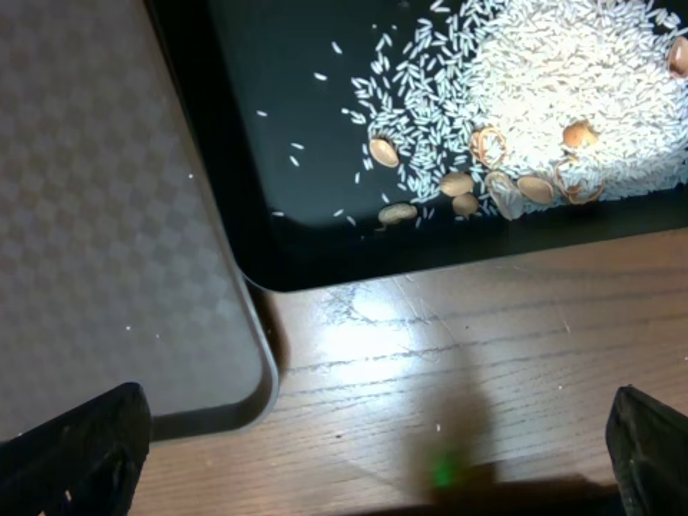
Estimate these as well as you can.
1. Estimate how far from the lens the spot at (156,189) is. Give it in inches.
11 in.
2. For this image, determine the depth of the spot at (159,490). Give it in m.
0.37 m.
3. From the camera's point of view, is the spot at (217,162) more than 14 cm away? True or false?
True.
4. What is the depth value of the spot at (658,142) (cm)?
22 cm.
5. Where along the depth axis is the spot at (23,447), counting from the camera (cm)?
7 cm.
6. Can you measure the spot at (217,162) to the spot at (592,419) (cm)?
28 cm.
